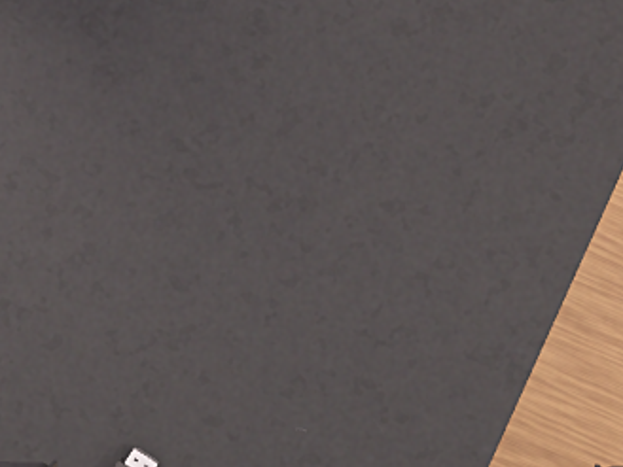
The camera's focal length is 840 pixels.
(1) What's the z-distance of the spot at (108, 271) from the camera? Don't use digits.
Solution: Forty-two centimetres
(2) The spot at (177, 140) — depth? Don't use digits.
Solution: Forty-two centimetres
(3) Tell me the distance between the camera and the spot at (216, 360). Don't use digits.
Solution: Forty-two centimetres
(4) depth from camera for the spot at (65, 218)
Don't use digits.
Solution: Forty-two centimetres
(5) Guess how far the spot at (277, 460) is from the lens. Don't use digits.
Solution: Forty-three centimetres
(6) Please estimate how far the spot at (108, 271) lies from the spot at (194, 280). Don't use digits.
Solution: Four centimetres
